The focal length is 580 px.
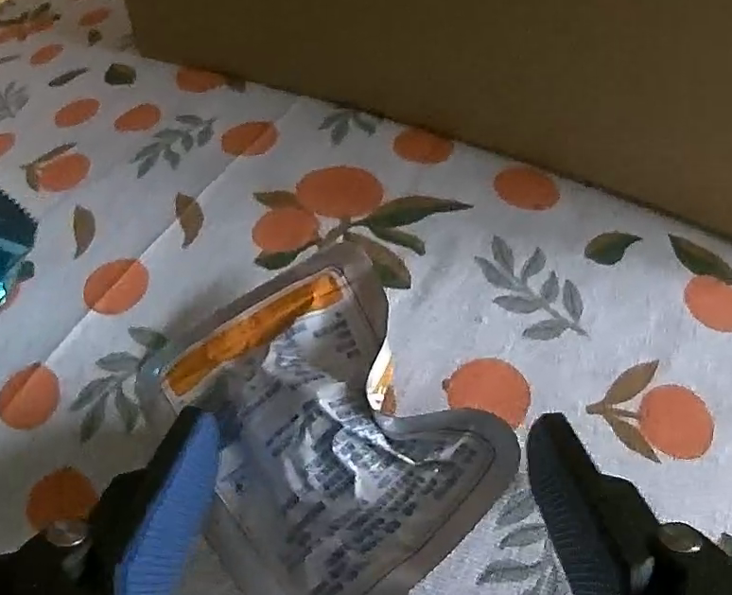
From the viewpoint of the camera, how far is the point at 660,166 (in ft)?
0.518

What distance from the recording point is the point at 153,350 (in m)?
0.146

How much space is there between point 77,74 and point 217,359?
0.190 m

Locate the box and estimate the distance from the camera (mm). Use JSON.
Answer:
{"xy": [531, 2], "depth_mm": 139}

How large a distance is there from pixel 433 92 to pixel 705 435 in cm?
13.3

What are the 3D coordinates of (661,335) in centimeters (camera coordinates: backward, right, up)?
(-14.4, 8.0, -1.1)

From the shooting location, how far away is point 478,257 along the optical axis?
0.533ft

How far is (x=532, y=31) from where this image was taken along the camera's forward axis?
146 millimetres

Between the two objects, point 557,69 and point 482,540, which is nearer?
point 482,540

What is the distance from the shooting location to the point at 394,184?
181mm

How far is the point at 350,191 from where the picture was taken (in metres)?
0.180

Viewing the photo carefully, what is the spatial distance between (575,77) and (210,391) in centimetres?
13.0

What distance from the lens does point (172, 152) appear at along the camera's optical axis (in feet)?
0.642

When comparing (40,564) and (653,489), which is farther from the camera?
(653,489)

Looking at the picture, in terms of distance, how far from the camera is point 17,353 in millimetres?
145

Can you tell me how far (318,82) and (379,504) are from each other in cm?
15.4

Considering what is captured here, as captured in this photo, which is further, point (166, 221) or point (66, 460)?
point (166, 221)

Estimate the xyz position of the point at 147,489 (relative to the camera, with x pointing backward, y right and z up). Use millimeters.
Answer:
(-87, -36, -32)

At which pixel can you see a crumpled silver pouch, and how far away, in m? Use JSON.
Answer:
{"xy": [351, 475], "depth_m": 0.110}
